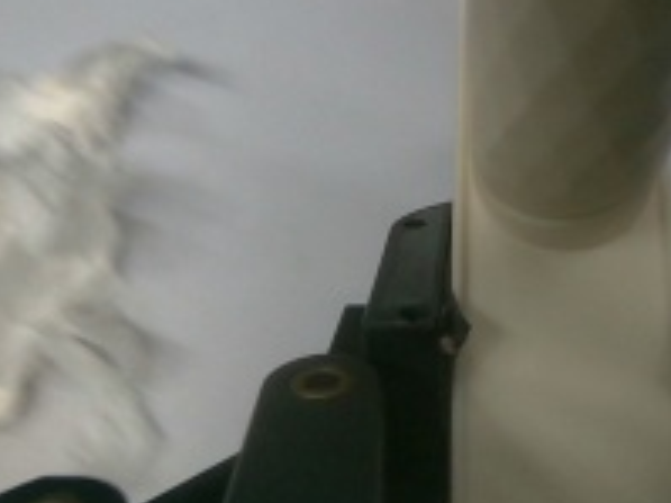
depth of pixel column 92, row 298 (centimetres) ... 21.2
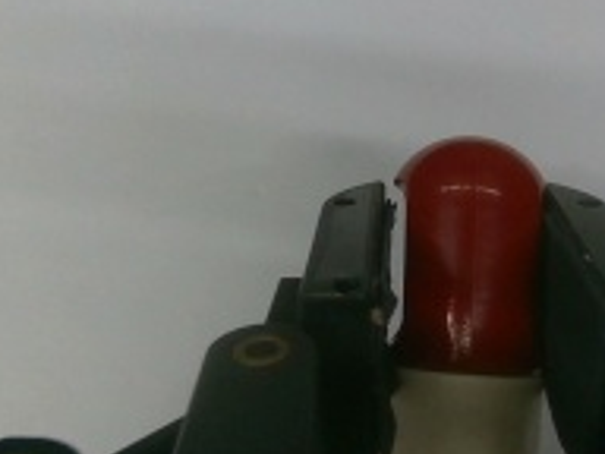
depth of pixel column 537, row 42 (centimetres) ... 16.7
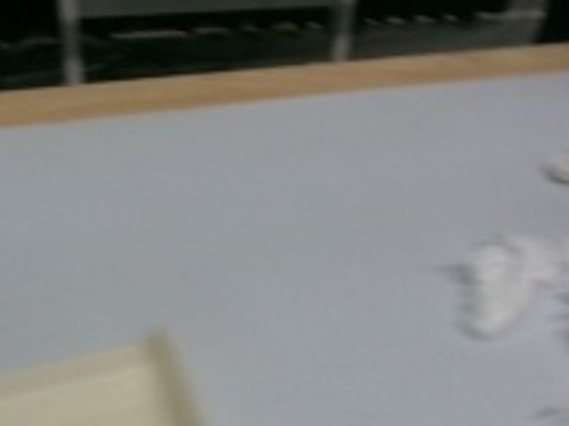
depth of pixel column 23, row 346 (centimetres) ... 25.3
